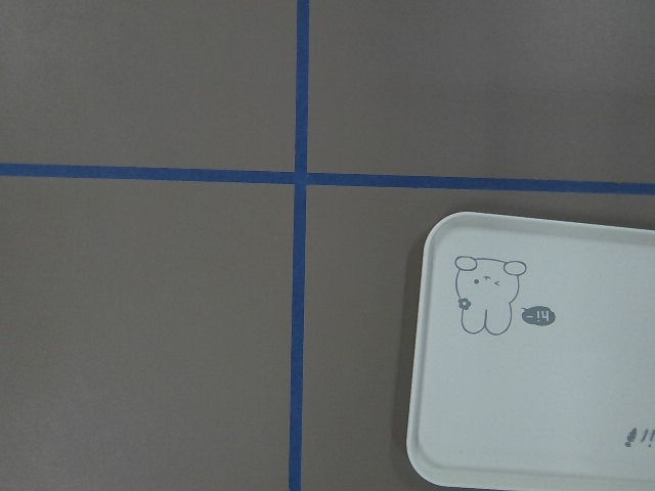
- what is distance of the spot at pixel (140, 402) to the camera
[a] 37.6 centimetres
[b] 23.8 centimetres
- [a] 37.6 centimetres
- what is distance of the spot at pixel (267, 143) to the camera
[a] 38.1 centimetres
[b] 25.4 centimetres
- [a] 38.1 centimetres
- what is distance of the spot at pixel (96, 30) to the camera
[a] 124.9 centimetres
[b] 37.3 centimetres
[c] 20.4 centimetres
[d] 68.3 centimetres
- [b] 37.3 centimetres
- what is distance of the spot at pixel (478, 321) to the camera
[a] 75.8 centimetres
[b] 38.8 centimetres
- [b] 38.8 centimetres
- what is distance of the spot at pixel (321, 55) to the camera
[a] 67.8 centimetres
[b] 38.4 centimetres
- [b] 38.4 centimetres
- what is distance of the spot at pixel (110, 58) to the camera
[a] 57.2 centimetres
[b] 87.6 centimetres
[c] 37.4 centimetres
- [c] 37.4 centimetres
